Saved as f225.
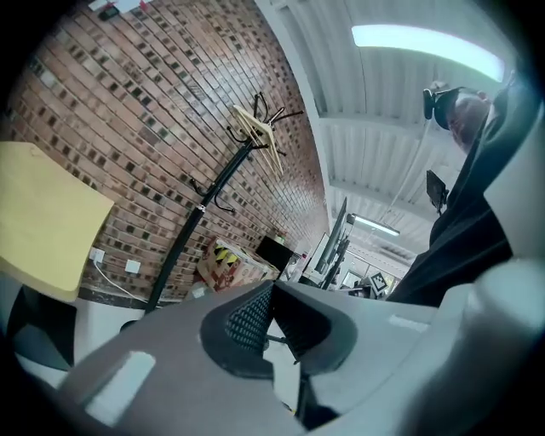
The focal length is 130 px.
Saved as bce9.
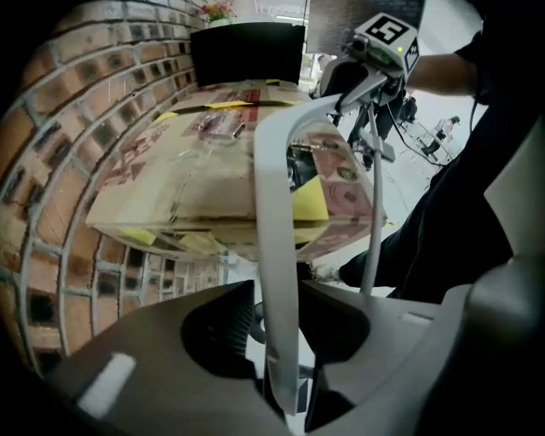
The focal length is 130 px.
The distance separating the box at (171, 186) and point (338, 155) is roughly 0.18m.
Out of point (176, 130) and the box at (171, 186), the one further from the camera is point (176, 130).
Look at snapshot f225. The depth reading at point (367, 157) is 1.77m.
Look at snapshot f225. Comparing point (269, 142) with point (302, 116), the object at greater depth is point (302, 116).
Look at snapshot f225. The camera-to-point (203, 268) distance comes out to 0.87m.
